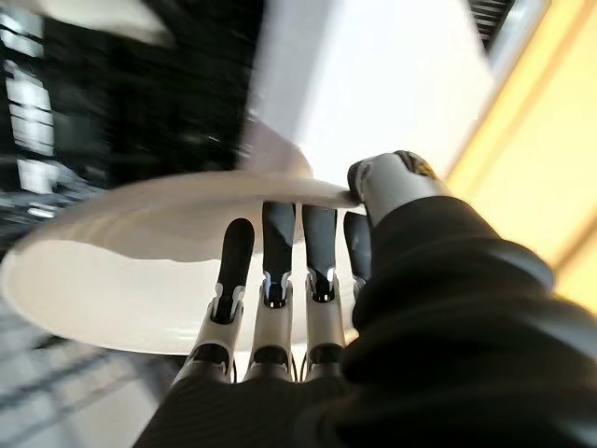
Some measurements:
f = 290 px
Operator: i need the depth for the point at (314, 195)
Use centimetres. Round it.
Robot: About 11 centimetres.
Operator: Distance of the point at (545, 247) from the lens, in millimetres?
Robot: About 625 millimetres.
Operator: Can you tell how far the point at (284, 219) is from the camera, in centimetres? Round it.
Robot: About 12 centimetres.
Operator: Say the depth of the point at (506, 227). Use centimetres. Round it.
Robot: About 65 centimetres.
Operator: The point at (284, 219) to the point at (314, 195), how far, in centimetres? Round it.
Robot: About 2 centimetres.
